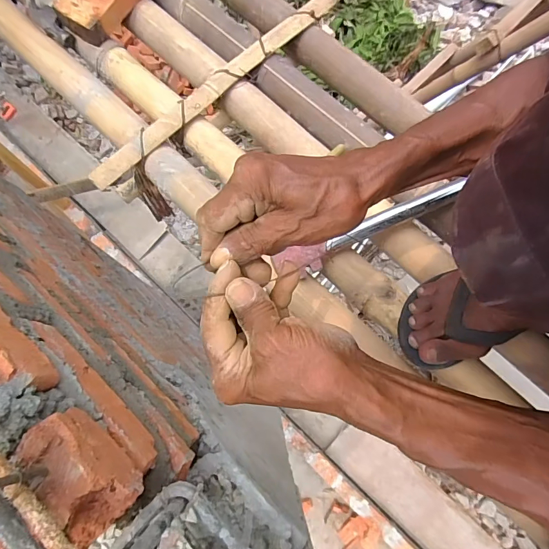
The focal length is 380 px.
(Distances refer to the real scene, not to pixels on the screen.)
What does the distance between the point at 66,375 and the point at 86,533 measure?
10.8 cm

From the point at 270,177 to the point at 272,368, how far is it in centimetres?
11.6

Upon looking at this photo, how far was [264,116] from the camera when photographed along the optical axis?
0.571 m

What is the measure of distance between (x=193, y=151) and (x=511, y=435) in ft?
1.752

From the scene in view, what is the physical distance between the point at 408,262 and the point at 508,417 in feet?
1.040

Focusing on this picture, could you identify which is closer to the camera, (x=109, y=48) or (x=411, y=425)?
(x=411, y=425)

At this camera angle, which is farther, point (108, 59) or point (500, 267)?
point (108, 59)

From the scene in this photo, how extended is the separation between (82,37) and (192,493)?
2.268 ft

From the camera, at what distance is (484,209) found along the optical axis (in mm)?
131

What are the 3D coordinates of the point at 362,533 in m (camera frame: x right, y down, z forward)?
(0.548, 1.603, 2.365)

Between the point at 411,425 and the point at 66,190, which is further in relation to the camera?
the point at 66,190

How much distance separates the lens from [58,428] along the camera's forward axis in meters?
0.242

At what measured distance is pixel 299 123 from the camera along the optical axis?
1.948 ft

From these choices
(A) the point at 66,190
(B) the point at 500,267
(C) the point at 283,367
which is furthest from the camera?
(A) the point at 66,190

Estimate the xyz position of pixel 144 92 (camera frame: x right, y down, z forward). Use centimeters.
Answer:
(-21.0, -29.5, 60.5)

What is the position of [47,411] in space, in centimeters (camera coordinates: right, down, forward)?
(-15.2, 9.1, 25.7)

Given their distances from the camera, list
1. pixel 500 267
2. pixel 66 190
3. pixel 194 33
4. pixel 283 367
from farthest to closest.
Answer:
1. pixel 66 190
2. pixel 194 33
3. pixel 283 367
4. pixel 500 267

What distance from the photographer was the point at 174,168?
1.801ft

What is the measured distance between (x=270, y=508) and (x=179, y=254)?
8.409ft

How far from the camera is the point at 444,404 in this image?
9.67 inches

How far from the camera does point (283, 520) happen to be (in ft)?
1.356

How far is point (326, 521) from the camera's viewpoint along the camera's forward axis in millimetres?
2389

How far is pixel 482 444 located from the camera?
23.5 cm
